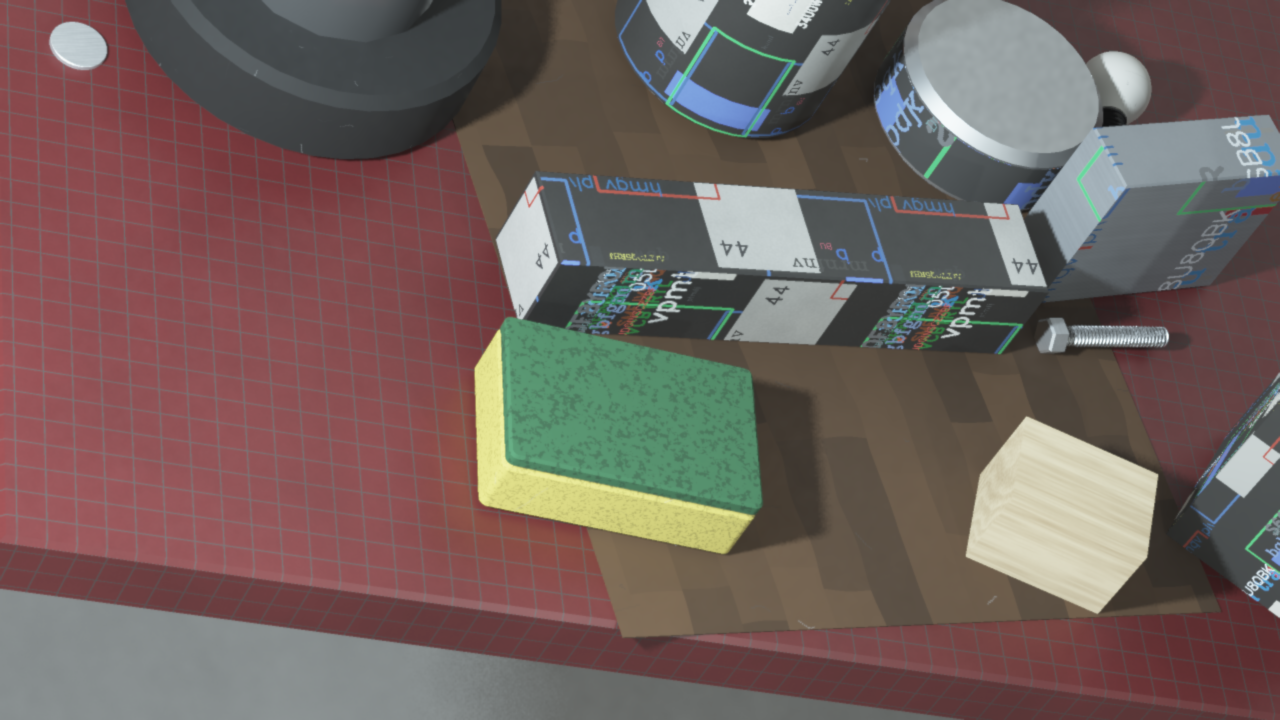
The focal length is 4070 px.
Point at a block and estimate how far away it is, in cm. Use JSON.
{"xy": [1062, 515], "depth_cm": 142.4}
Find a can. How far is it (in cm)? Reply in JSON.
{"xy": [985, 100], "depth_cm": 154.1}
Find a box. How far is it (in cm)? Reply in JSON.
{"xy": [1154, 205], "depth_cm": 150.6}
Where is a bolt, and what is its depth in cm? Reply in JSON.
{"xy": [1097, 336], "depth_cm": 152.7}
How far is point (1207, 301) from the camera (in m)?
1.578
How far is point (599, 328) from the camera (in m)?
1.436
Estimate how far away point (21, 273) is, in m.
1.353
